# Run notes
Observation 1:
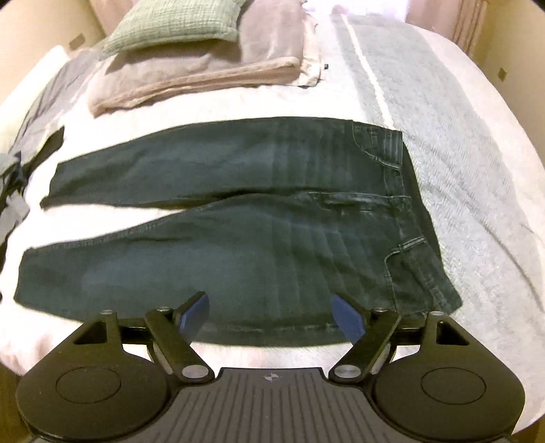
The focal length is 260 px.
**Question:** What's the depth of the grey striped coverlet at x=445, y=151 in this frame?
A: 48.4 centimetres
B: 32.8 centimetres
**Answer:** A: 48.4 centimetres

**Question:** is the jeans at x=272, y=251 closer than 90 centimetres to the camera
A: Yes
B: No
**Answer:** A: Yes

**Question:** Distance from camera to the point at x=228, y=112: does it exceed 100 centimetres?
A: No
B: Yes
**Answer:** A: No

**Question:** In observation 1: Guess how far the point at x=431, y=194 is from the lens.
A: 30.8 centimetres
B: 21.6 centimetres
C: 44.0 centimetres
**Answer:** C: 44.0 centimetres

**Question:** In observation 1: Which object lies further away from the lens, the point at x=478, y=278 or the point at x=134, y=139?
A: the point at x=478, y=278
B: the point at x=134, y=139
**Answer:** B: the point at x=134, y=139

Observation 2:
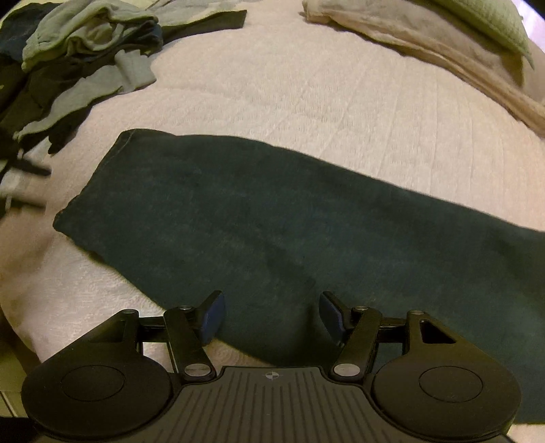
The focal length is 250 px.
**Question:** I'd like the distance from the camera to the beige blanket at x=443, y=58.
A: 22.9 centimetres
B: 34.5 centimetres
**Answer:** B: 34.5 centimetres

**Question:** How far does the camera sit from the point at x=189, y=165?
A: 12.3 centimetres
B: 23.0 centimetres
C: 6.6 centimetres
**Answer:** B: 23.0 centimetres

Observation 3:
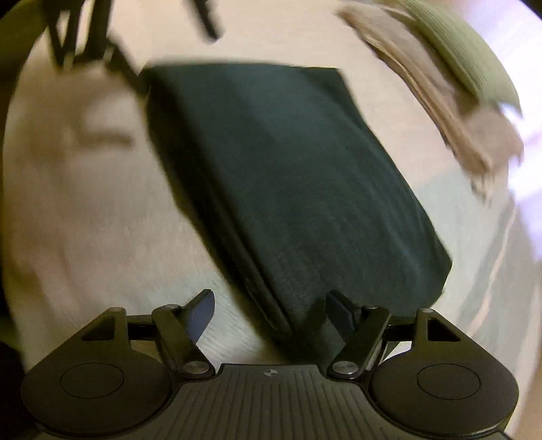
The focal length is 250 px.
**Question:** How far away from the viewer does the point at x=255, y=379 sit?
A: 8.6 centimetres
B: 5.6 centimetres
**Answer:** B: 5.6 centimetres

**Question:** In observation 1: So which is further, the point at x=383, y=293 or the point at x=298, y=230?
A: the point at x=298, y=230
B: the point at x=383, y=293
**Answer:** A: the point at x=298, y=230

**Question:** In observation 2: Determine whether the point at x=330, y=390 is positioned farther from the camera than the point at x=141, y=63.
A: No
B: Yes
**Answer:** A: No

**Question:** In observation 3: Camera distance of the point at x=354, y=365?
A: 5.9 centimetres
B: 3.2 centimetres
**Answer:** A: 5.9 centimetres

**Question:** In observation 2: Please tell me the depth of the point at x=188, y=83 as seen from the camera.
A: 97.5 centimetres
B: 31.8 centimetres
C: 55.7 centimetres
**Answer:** B: 31.8 centimetres

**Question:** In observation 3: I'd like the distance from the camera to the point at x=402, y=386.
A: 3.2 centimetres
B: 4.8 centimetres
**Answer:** B: 4.8 centimetres

